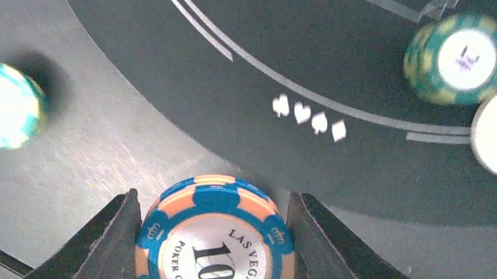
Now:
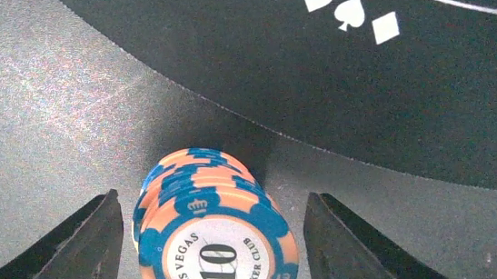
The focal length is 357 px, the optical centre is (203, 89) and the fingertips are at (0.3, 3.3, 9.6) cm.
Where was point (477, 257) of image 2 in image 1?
[402, 268]
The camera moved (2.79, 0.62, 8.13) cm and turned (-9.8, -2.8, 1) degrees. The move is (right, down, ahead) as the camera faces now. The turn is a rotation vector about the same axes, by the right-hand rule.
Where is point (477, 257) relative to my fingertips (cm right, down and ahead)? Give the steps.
Same point in image 1: (402, 268)
Lens distortion: small
Without the rotation = (402, 268) rotated by (9.8, 2.8, -1) degrees = (414, 197)
Parallax in x = 414 - 477 = -63 px
Pixels from centre = 414 - 203 = 211 px
Depth = (focal length * move right - pixels from centre * move ahead) / parallax = (357 * 2.79 - 211 * 8.13) / (-63) = (996.03 - 1715.43) / (-63) = -719.4 / (-63) = 11.4 cm
Right of the camera ≈ 8.9 cm
Down from the camera ≈ 5.5 cm
From the fingertips = (right, down, depth) - fingertips = (8.9, 5.5, 11.4) - (0.3, 3.3, 9.6) = (8.6, 2.2, 1.8) cm
Between the fingers? no
